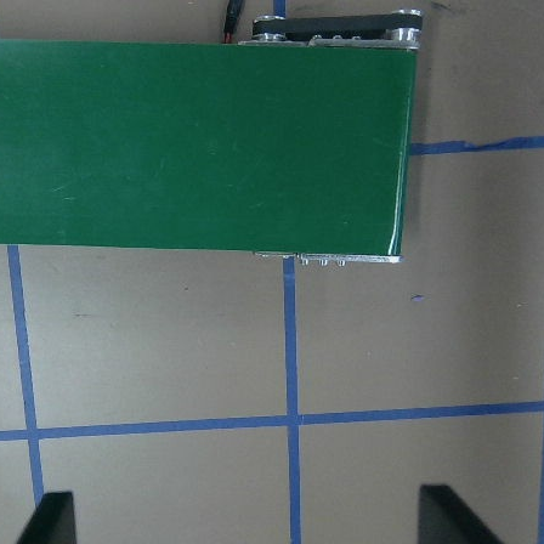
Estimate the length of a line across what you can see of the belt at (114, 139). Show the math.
Actual size ≈ 14.8 cm
Edge pixels: (114, 43), (114, 245)
Size in pixels = 245 - 43 = 202 px
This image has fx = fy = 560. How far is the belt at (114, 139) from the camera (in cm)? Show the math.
Distance = focal length * actual size / size in pixels = 560 * 14.8 / 202 = 41.0 cm
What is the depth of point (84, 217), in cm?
42.9
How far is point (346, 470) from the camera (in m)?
0.539
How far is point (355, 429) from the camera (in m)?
0.532
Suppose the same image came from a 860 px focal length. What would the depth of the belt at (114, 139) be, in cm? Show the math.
Distance = focal length * actual size / size in pixels = 860 * 14.8 / 202 = 63.0 cm
